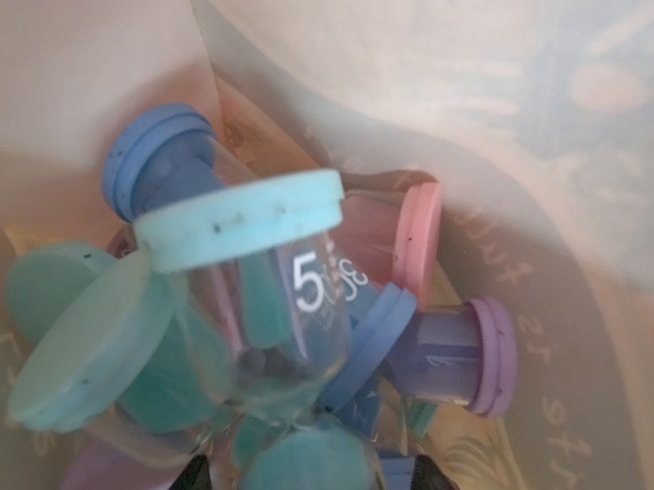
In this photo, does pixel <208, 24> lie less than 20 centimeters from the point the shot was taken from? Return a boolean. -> true
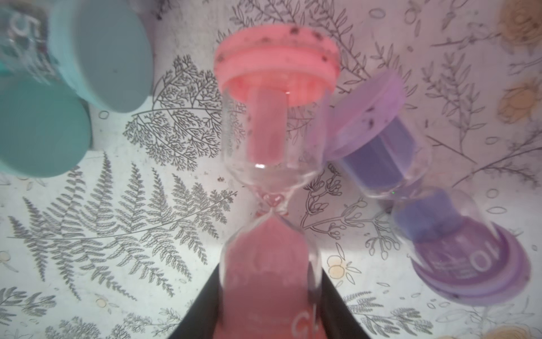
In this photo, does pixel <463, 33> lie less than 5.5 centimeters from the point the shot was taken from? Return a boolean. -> false
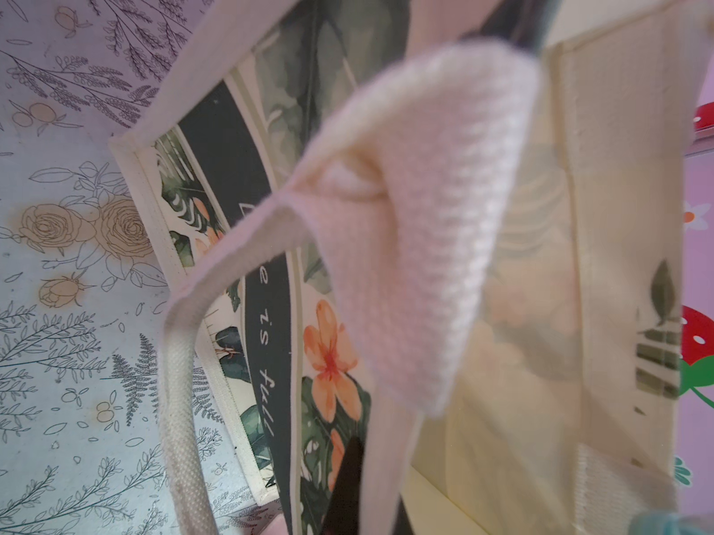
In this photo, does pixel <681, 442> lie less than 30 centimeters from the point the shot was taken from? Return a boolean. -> false
